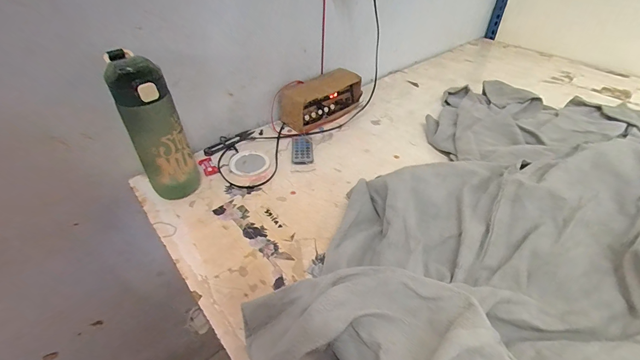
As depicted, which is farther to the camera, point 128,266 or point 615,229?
point 128,266

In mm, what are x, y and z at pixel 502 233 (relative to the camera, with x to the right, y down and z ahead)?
(244, 71, 418)

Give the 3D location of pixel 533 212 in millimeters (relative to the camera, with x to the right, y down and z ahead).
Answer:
(282, 42, 414)

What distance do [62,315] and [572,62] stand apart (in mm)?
1455

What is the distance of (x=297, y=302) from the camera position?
1.101 ft

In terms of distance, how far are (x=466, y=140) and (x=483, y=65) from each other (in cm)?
50.2

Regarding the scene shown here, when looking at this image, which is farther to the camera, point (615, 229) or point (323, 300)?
point (615, 229)

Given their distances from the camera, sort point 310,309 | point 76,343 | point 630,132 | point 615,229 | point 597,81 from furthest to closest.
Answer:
point 597,81 > point 76,343 > point 630,132 > point 615,229 > point 310,309

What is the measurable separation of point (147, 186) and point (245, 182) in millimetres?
162

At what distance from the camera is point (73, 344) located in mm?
662

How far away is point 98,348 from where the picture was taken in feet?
2.354

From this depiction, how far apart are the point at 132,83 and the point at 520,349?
1.730ft

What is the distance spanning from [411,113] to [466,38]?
0.527m

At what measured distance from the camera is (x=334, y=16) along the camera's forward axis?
661 millimetres

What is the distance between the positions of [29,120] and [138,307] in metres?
0.507

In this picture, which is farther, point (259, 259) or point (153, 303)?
point (153, 303)

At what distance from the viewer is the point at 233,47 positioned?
1.843 ft

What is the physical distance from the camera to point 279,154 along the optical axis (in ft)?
1.999

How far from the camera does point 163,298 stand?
30.45 inches

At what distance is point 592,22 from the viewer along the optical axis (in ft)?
2.925

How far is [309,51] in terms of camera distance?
673mm

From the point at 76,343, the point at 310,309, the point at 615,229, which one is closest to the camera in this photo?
the point at 310,309

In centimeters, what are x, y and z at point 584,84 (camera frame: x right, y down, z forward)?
(70.1, -25.3, 83.1)
